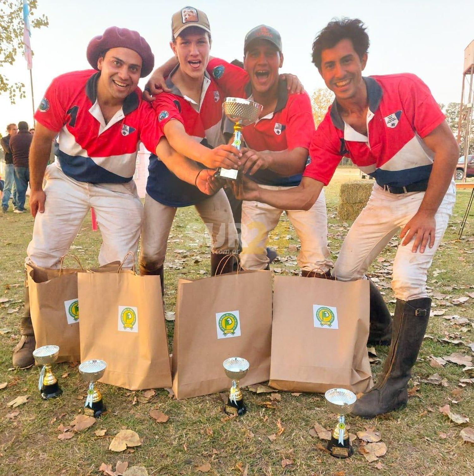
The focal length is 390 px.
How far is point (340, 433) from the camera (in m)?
1.951
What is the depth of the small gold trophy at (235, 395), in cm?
227.3
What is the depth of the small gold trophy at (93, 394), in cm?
224.4
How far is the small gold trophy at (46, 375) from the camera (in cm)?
241.0
